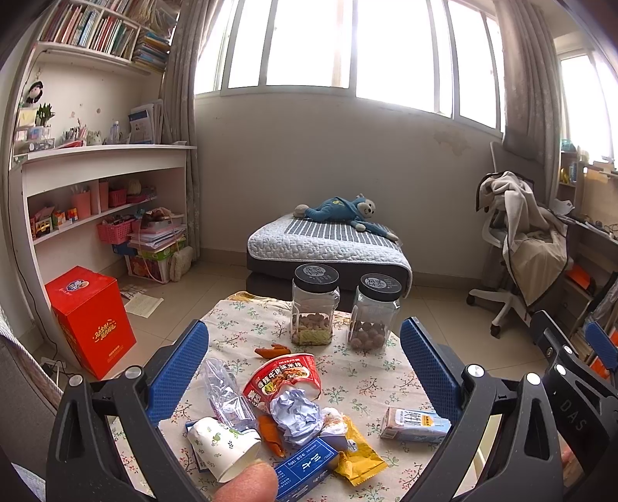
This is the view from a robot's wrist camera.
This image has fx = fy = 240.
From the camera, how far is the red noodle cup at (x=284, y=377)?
approx. 13.8 in
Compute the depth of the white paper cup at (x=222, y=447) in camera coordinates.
approx. 8.1 in
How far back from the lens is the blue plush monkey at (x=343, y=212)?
approx. 40.8 in
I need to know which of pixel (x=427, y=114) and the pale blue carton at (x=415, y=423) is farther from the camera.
pixel (x=427, y=114)
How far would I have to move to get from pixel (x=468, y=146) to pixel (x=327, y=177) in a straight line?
approx. 34.9 in
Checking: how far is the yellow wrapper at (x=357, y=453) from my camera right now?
approx. 10.0 in
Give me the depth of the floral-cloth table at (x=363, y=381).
approx. 16.2 in
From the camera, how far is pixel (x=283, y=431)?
approx. 11.5 in
